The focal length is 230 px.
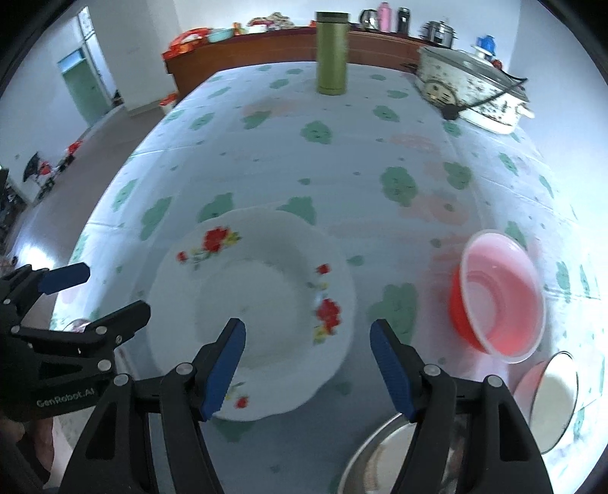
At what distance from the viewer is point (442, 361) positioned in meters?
0.164

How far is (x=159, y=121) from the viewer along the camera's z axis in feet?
6.786

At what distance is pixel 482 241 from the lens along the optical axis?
0.156m

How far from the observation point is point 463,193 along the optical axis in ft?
0.797

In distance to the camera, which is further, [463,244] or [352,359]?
[463,244]

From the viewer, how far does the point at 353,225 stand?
228mm

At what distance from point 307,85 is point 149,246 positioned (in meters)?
0.442

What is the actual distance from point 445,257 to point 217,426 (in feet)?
0.867

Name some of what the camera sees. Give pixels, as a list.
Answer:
- lidded cooker [471, 91]
- wooden counter [247, 53]
- green flask [332, 53]

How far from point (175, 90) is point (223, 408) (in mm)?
3565

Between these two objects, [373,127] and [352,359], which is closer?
[352,359]

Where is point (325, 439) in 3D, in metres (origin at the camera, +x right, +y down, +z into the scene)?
(0.015, 0.139, 0.144)

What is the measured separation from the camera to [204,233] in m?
0.204

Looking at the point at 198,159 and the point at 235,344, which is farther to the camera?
the point at 198,159

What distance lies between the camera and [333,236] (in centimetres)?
22.3

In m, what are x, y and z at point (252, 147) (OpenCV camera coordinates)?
(-0.077, -0.163, 0.298)

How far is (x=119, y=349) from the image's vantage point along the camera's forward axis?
155 millimetres
